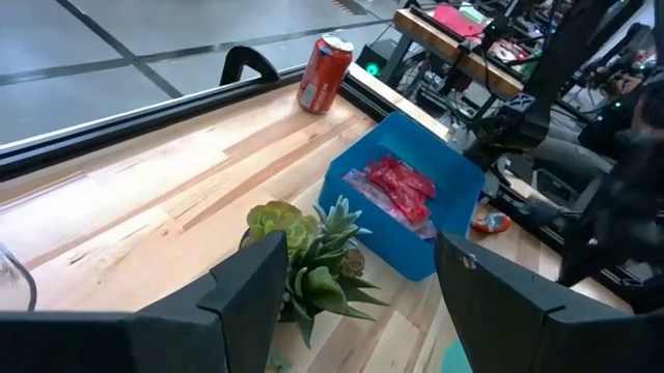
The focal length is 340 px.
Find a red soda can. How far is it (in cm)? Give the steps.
Pixel: (330, 58)
Edges: (307, 110), (339, 37)
Size in pixels = √((339 - 307)² + (110 - 37)²) = 80 px
Physical size ≈ 13.0 cm
Distance from the camera = focal length × physical size / size in pixels = 340 × 13.0 / 80 = 55.2 cm
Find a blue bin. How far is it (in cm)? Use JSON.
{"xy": [399, 138], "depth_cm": 59.6}
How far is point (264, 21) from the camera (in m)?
3.046
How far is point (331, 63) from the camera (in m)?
0.536
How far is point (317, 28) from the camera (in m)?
3.447
